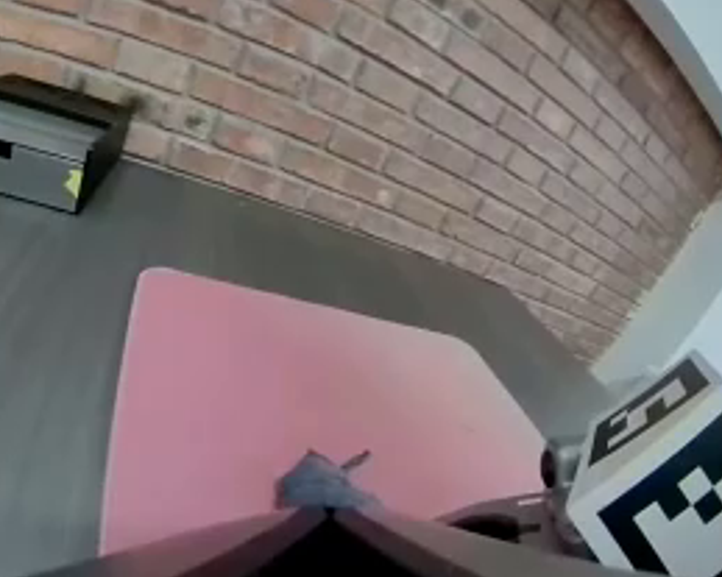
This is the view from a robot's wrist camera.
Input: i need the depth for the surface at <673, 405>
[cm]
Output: Close to 12.3 cm.
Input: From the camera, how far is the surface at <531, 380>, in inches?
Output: It's roughly 23.6 in from the lens.
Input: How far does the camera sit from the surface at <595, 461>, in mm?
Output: 134 mm.
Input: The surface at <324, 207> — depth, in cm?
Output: I'd estimate 77.0 cm.
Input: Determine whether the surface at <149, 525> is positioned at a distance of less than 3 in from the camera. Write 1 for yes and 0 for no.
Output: 0
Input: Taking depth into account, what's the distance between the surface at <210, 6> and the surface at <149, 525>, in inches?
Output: Around 26.0 in, point to point.
